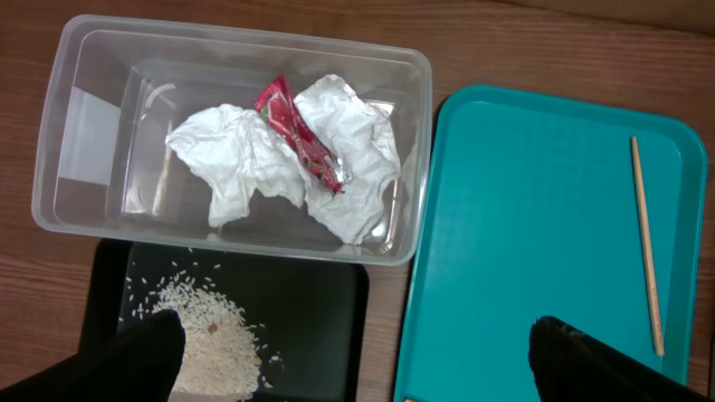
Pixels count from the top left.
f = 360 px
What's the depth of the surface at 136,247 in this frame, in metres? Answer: Its depth is about 0.392m.
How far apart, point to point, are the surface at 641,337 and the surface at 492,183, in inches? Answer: I get 9.3in.
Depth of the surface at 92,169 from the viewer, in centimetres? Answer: Around 34.6cm.
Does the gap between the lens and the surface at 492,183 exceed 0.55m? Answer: no
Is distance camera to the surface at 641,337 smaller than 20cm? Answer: no
